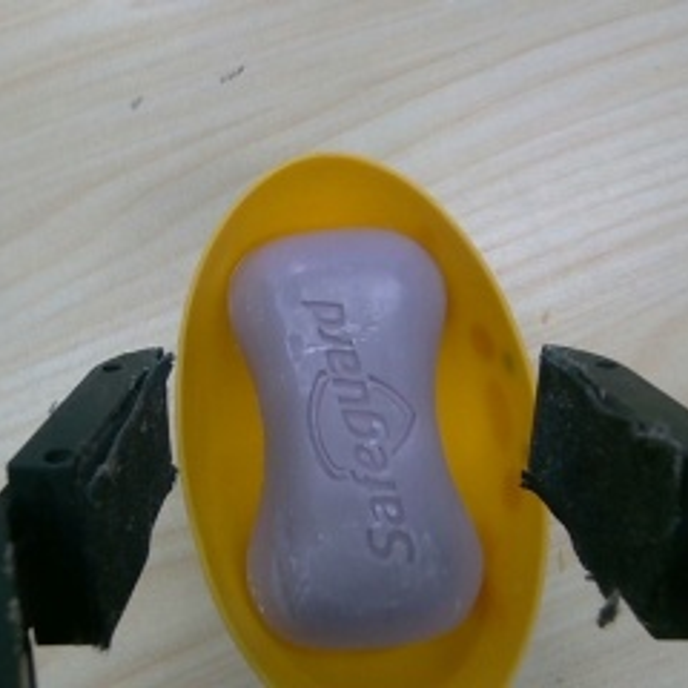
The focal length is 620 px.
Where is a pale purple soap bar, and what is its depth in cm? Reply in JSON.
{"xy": [365, 551], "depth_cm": 12.2}
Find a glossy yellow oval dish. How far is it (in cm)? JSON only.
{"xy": [454, 657], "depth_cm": 13.3}
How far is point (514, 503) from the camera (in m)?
0.134
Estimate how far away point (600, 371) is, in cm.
9.0
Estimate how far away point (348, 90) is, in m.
0.201
